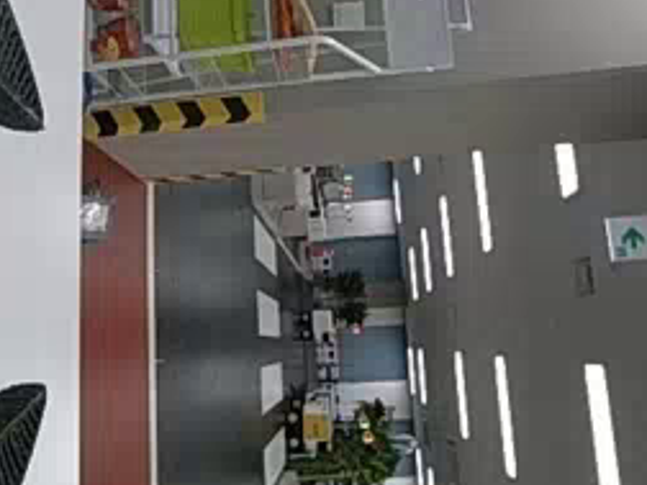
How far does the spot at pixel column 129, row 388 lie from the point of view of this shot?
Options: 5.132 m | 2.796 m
2.796 m

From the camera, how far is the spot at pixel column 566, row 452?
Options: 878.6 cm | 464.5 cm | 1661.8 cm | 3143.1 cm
464.5 cm

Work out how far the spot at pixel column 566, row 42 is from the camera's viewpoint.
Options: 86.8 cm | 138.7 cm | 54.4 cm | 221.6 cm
221.6 cm

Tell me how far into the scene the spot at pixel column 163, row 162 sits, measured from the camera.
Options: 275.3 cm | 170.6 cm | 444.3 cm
275.3 cm

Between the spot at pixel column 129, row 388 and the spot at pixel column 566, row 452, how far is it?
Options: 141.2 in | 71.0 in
141.2 in

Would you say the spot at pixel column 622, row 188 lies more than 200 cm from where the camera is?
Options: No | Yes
Yes

